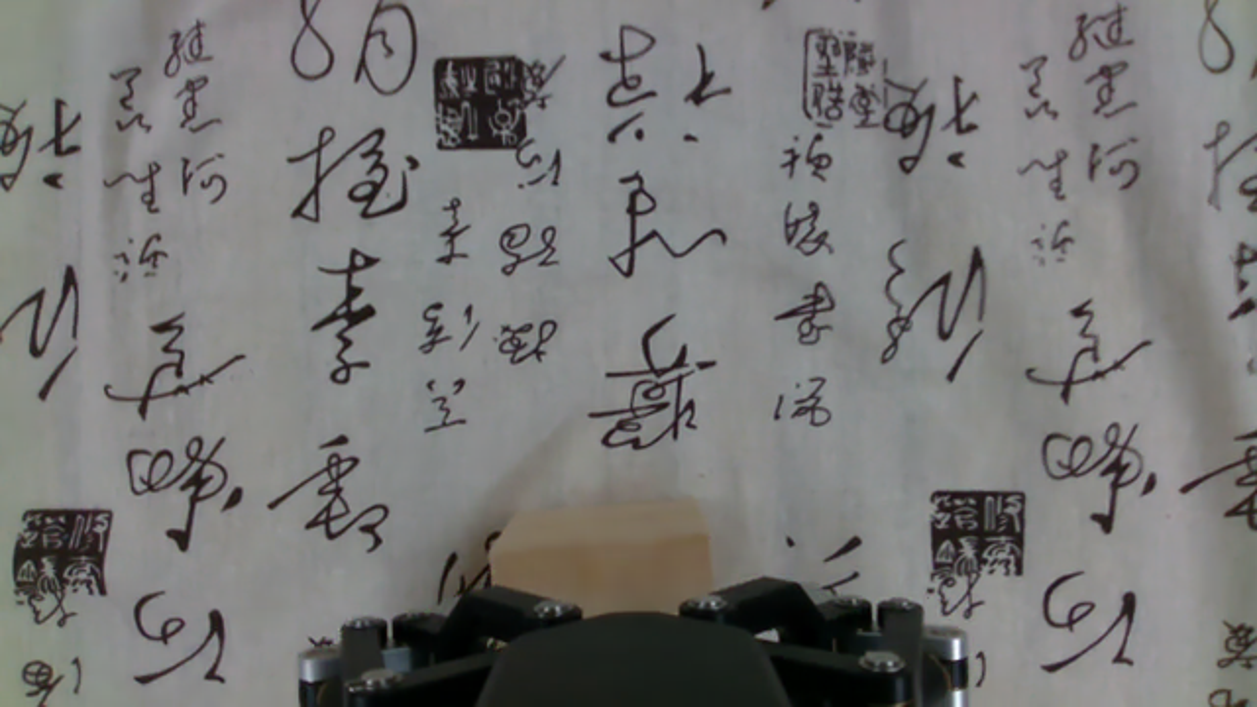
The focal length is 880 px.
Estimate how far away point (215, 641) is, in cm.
29.4
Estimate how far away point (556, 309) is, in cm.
29.5
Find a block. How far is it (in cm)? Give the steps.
Location: (617, 558)
Endpoints: (492, 570), (710, 554)
Span in pixels = sqrt((710 - 492)**2 + (570 - 554)**2) = 219 px
True span ~ 5.8 cm
Distance = focal length * true span / span in pixels = 880 * 5.8 / 219 = 23.3 cm
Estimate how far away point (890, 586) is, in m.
0.295
